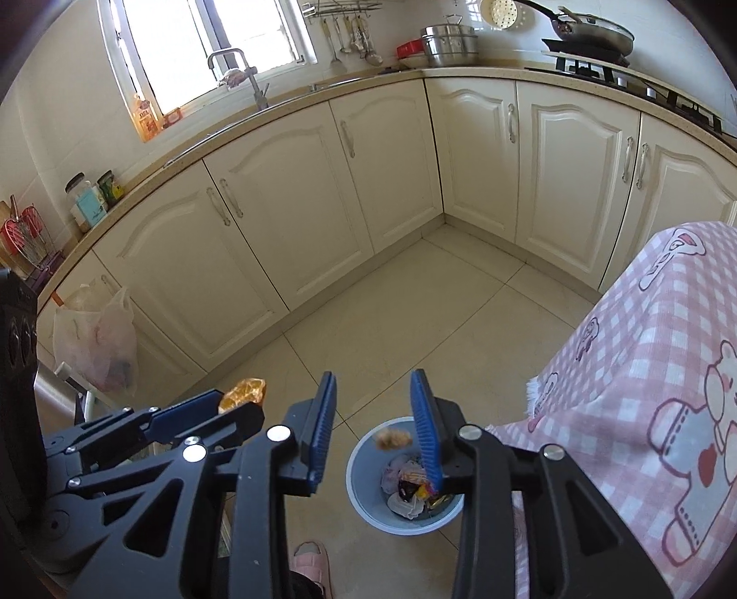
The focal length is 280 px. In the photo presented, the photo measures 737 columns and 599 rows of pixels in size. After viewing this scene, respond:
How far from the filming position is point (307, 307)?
112.5 cm

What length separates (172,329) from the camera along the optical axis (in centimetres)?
79.9

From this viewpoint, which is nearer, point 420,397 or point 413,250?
point 420,397

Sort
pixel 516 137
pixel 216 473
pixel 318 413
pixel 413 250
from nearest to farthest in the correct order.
pixel 216 473
pixel 318 413
pixel 516 137
pixel 413 250

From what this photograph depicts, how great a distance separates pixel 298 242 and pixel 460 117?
2.506ft

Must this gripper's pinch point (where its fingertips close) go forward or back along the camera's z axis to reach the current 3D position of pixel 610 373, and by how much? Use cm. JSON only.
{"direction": "forward", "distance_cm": 2.9}

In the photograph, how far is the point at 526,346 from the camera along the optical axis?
842 millimetres

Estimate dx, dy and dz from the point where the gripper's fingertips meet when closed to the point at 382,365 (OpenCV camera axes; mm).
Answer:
(36, 153, 803)

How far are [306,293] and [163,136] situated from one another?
100.7cm

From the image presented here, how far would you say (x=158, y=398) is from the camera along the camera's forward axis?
0.875 meters

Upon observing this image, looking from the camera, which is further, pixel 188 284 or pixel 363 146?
pixel 363 146

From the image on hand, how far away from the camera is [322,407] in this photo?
96mm

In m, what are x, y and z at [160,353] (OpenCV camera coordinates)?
(-0.759, 0.163, 0.806)

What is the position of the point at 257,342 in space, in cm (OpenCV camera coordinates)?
(-45.3, 13.6, 106.4)

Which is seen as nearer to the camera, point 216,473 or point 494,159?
point 216,473

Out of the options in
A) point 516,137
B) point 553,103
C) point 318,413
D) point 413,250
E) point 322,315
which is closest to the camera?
point 318,413

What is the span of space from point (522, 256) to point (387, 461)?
944mm

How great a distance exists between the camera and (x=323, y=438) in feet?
0.271

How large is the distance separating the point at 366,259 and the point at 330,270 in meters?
0.172

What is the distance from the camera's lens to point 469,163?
38.53 inches

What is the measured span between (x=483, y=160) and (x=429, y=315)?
634 mm

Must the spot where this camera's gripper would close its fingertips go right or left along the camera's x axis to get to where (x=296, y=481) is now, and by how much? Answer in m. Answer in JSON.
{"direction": "left", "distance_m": 0.021}

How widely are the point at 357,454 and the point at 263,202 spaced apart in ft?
2.424

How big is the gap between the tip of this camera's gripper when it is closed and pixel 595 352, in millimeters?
234

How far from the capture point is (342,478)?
0.707 meters

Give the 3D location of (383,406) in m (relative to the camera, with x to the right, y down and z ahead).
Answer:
(0.035, 0.301, 0.836)

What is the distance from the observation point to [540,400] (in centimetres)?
37.1
